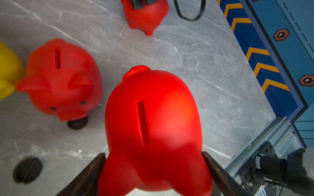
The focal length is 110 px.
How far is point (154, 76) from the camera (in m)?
0.093
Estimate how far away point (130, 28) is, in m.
0.329
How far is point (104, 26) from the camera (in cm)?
30.0
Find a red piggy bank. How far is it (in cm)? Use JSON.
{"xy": [152, 118], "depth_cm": 8.0}
